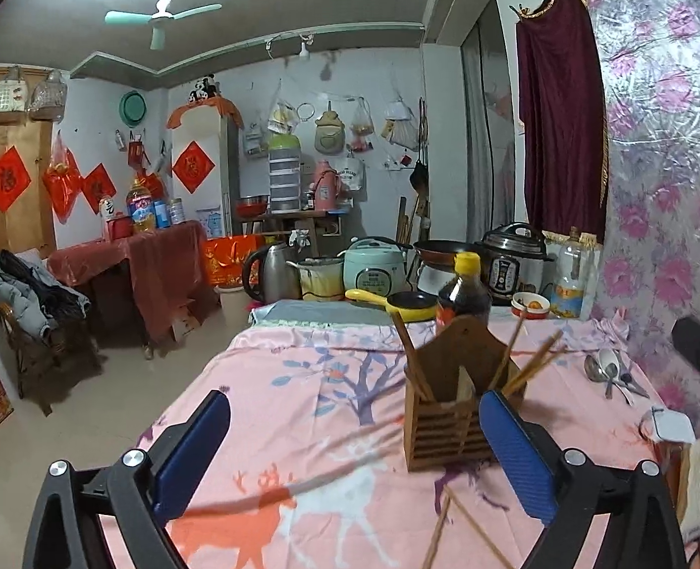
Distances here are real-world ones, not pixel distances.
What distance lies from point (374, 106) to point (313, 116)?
51.6 cm

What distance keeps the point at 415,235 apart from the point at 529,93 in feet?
5.327

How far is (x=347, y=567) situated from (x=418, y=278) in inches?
37.68

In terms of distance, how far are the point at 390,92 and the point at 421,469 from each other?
2.664m

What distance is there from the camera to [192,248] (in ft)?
6.470

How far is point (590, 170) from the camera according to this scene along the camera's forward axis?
618mm

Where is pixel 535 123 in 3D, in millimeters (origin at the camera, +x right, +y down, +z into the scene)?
(733, -660, 964)

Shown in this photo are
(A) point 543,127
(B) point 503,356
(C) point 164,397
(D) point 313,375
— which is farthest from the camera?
(C) point 164,397

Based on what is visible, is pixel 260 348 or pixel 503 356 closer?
pixel 503 356

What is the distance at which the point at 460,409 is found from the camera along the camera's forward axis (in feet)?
1.085

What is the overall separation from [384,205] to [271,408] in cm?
227.2

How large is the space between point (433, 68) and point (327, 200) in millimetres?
1406

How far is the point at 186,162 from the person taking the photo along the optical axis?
223.0 centimetres

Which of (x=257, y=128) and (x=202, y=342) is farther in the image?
(x=257, y=128)

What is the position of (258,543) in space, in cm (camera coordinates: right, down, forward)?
(-10.6, 28.8, 24.7)

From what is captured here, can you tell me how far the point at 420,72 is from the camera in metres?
2.138

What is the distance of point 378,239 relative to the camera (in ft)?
3.485

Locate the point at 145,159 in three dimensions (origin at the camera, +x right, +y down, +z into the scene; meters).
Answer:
(-2.004, -1.258, 2.388)

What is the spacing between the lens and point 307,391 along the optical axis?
543 mm

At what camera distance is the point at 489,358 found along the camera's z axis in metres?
0.375

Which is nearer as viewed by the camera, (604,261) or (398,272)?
(604,261)

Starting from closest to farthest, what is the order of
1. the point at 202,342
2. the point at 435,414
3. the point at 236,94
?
the point at 435,414 → the point at 202,342 → the point at 236,94

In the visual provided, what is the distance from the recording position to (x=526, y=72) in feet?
3.014
